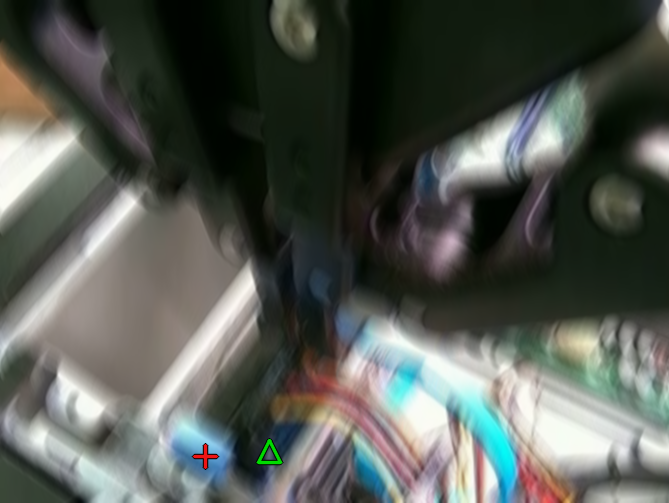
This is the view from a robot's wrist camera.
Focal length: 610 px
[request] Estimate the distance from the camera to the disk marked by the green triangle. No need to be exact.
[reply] 6 inches
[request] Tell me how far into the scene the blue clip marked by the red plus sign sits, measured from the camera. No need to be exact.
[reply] 6 inches
